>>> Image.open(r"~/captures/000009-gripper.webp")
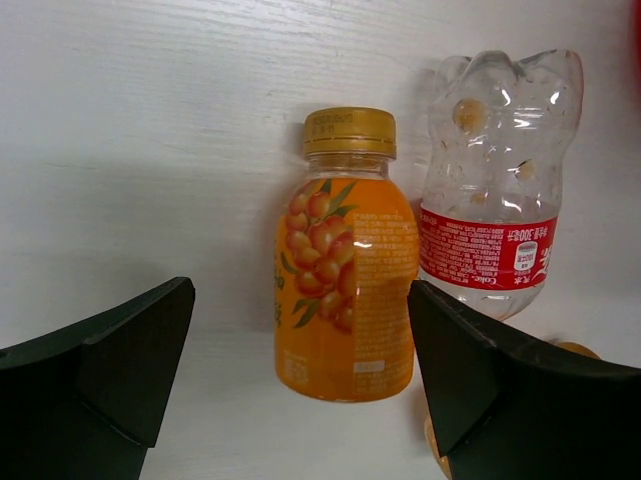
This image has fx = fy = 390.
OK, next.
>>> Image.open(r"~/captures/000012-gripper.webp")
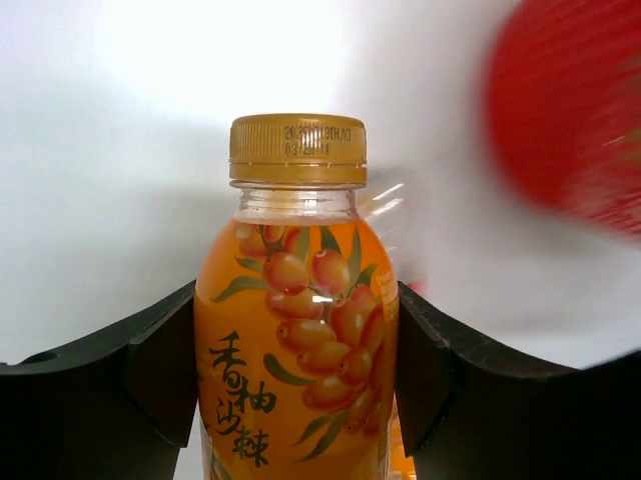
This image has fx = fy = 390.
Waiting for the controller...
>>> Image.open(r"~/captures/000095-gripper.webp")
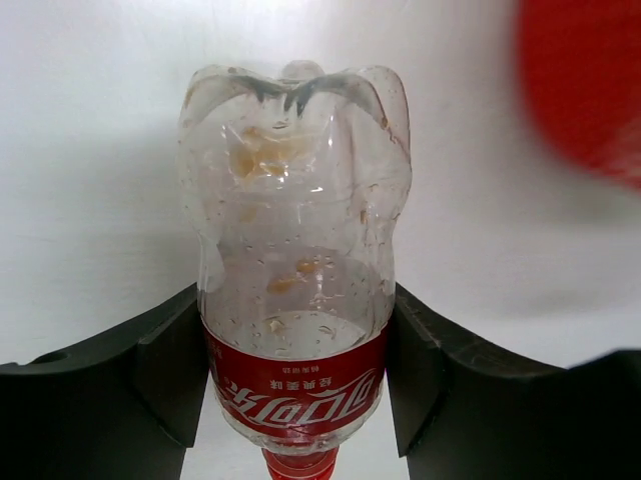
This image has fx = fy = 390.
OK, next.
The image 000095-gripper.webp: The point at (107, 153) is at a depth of 17 centimeters.
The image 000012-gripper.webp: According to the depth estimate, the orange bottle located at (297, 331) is 9 centimeters from the camera.
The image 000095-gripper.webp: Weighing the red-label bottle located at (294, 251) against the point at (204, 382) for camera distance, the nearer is the red-label bottle located at (294, 251).
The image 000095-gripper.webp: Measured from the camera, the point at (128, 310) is 20 centimeters away.
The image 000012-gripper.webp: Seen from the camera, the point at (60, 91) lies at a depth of 20 centimeters.
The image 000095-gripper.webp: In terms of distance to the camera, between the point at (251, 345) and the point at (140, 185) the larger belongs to the point at (140, 185).
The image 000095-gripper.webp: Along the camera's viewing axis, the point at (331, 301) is 10 centimeters out.
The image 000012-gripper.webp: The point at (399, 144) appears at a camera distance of 26 centimeters.
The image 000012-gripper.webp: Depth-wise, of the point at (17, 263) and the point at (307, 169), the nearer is the point at (307, 169).
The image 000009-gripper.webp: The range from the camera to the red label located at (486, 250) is 16 centimeters.
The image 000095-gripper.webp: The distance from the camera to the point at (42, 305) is 19 centimeters.
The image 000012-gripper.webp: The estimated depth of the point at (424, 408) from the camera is 10 centimeters.
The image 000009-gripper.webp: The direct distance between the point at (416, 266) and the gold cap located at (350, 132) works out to 6 centimeters.
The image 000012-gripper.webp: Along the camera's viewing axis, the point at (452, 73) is 25 centimeters out.
